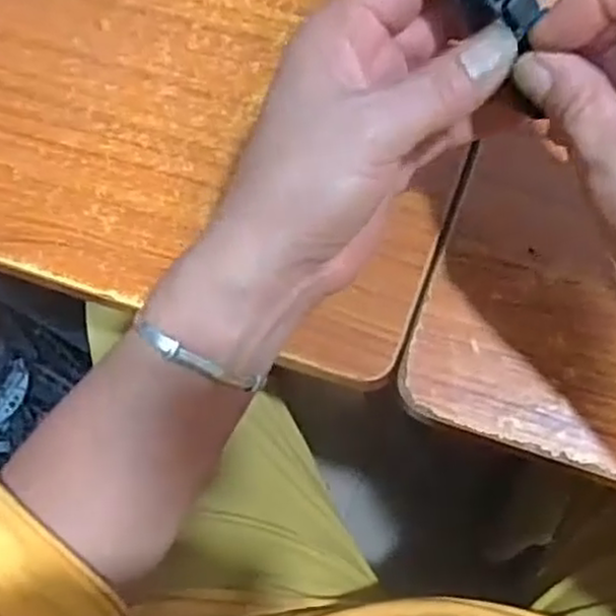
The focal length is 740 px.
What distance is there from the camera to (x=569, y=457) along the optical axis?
1.138 ft

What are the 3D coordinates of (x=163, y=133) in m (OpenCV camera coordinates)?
(-0.077, -0.088, 0.419)

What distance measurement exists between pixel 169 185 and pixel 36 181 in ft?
0.244

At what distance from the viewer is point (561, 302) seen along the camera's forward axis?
371mm

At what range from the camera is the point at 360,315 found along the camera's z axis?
1.231 ft

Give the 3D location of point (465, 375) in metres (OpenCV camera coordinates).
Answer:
(0.078, 0.036, 0.363)

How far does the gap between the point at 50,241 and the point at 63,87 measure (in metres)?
0.086

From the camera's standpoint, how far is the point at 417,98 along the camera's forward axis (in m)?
0.273

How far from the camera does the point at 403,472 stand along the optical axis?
93.1 cm

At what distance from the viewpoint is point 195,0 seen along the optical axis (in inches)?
17.30

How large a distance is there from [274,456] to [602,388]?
0.226 metres

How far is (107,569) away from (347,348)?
16.0 cm

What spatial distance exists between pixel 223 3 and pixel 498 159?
0.174m

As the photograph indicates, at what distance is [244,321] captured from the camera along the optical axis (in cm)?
28.6

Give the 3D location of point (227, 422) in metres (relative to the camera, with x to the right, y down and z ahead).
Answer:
(-0.035, 0.053, 0.323)

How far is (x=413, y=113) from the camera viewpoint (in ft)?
0.892

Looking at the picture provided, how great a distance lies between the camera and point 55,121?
42.8 cm
